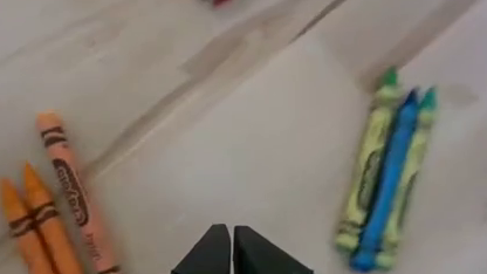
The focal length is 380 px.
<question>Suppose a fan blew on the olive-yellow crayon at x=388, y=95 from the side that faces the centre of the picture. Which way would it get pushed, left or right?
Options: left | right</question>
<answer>right</answer>
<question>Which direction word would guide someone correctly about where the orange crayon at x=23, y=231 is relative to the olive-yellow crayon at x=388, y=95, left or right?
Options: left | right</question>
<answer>left</answer>
